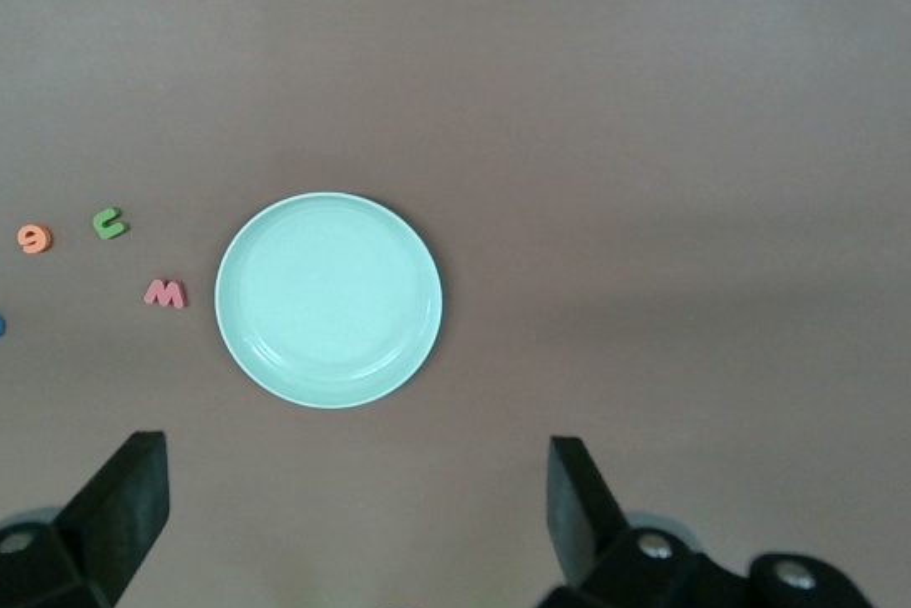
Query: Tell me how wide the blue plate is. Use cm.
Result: Approx. 19.7 centimeters.
